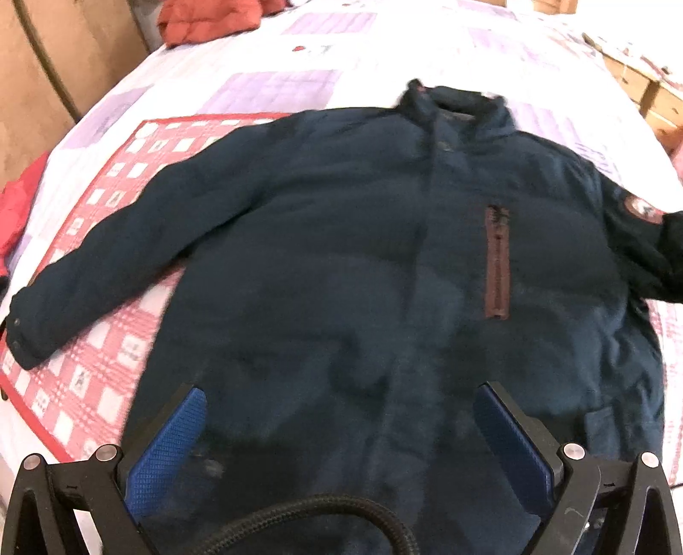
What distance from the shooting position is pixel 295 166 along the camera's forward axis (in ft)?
1.02

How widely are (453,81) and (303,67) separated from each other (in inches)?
14.42

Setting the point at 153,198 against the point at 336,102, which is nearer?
the point at 153,198

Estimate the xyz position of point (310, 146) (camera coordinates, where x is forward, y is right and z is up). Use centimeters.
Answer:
(32.2, -3.1, 16.5)

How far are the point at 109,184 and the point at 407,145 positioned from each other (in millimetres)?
549

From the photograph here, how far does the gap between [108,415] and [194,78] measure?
83.0 centimetres

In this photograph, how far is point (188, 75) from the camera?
1.966 feet

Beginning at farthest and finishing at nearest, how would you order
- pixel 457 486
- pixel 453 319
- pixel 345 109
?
1. pixel 345 109
2. pixel 453 319
3. pixel 457 486

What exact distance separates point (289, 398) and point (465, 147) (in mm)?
364

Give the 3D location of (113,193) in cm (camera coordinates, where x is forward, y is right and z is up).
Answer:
(39.8, -42.0, 16.5)

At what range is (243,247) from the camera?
28.8 centimetres

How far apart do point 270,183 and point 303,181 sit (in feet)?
0.13

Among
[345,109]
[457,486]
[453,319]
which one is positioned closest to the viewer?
[457,486]

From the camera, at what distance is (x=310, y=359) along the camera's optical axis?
245mm

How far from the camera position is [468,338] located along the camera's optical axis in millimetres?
242

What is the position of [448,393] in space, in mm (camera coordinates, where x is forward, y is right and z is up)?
(219, 97, -97)

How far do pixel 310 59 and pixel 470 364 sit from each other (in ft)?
2.51

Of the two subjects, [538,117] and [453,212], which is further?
[538,117]

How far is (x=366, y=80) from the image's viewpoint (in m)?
0.51

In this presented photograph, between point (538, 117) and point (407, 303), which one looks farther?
point (538, 117)

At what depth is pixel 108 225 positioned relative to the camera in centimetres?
29.6

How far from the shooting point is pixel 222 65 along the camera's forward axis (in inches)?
24.08

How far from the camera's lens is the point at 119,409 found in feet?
0.81
